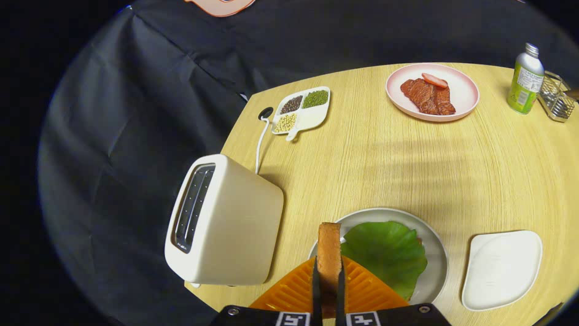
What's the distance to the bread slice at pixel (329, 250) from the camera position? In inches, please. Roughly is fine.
Depth: 5 in.
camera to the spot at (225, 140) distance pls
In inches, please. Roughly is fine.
Approximately 40 in.
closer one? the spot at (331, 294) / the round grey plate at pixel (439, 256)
The spot at (331, 294), I think.
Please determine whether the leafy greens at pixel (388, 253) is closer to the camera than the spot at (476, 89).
Yes
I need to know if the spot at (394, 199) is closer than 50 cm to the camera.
Yes
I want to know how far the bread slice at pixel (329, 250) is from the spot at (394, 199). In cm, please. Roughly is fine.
Around 20 cm.
